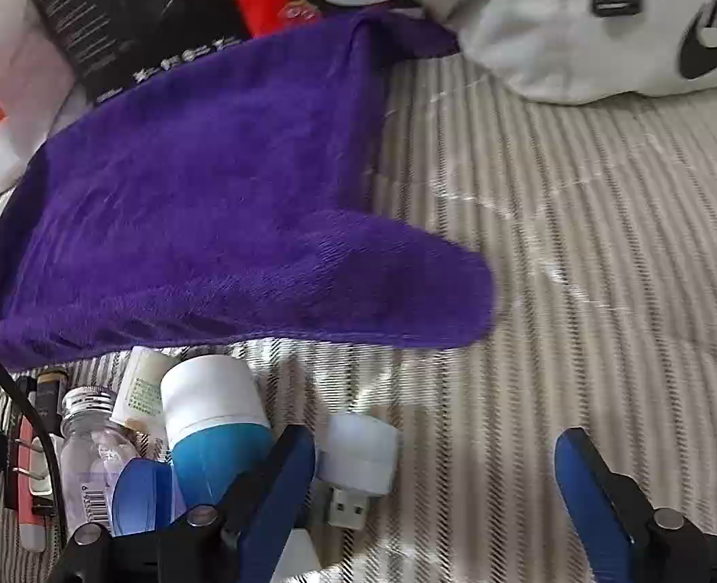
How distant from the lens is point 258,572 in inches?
2.68

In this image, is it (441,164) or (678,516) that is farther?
(441,164)

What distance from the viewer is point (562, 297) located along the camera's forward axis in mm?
140

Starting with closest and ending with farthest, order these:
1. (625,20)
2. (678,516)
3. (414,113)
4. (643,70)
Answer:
(678,516), (625,20), (643,70), (414,113)

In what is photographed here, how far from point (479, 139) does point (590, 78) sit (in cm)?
6.8

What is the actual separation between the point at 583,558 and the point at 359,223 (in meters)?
0.12

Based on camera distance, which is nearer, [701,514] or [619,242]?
[701,514]

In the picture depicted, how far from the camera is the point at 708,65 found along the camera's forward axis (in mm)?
150

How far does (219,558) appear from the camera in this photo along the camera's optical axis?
0.213 feet

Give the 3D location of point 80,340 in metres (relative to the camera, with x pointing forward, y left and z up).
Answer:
(0.171, 0.137, -0.020)

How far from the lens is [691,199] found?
0.480 ft

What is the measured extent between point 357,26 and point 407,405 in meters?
0.21

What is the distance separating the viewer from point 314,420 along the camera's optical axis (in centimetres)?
14.3

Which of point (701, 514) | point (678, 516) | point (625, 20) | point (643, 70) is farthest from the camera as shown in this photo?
point (643, 70)

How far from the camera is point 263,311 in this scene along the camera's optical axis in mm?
138

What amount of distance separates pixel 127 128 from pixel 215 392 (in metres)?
0.28

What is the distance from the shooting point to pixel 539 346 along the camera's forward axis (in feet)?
0.44

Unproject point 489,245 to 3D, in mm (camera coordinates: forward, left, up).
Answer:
(160, -52, 19)

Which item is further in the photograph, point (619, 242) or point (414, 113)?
point (414, 113)

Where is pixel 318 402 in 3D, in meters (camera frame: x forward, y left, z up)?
(0.146, 0.015, -0.039)

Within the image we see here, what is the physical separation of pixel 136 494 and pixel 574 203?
0.20 metres

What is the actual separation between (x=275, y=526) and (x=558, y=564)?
0.280 feet

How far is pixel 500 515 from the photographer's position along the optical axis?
0.11 metres
